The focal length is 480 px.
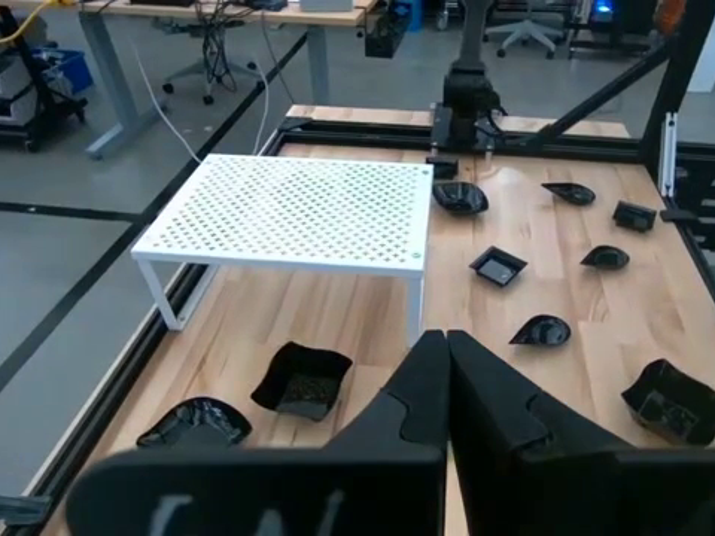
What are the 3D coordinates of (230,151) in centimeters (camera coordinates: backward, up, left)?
(-271.4, 63.8, 68.5)

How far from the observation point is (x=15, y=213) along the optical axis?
7.829 ft

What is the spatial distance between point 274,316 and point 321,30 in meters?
2.042

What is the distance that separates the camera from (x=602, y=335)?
23.22 inches

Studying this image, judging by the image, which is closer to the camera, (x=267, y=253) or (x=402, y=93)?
(x=267, y=253)

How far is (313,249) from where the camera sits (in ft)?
1.764

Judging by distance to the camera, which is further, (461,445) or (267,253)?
(267,253)

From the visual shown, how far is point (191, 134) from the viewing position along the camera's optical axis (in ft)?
9.453

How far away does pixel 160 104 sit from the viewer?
10.447 feet

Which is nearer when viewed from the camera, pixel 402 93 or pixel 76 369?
pixel 76 369

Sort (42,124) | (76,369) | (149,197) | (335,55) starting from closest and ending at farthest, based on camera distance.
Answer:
1. (76,369)
2. (149,197)
3. (42,124)
4. (335,55)

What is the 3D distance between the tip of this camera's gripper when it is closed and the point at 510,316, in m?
0.549

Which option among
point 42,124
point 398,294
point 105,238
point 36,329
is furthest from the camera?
point 42,124

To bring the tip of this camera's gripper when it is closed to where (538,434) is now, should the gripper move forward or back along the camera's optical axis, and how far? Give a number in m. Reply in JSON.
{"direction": "back", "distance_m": 0.048}

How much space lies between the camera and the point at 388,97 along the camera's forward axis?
10.150 feet

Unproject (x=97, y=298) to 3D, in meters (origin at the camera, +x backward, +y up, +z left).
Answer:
(-1.918, -0.116, 0.976)

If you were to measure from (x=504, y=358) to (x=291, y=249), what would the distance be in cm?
28.5

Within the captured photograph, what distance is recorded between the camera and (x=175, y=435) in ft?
1.627

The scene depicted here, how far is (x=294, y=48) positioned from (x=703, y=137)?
9.306 ft

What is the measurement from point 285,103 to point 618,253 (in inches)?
109.85

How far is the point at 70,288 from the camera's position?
1.970 meters

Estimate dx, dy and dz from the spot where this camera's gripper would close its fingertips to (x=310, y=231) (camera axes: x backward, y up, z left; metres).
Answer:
(-0.455, 0.062, 0.073)

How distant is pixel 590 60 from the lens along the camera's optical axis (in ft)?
11.694

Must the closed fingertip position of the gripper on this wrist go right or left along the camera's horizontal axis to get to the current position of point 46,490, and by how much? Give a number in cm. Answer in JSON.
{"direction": "left", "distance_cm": 31.1}

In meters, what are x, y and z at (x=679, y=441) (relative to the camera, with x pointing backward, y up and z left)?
(-0.457, -0.177, -0.329)

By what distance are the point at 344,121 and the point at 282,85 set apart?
99.11 inches
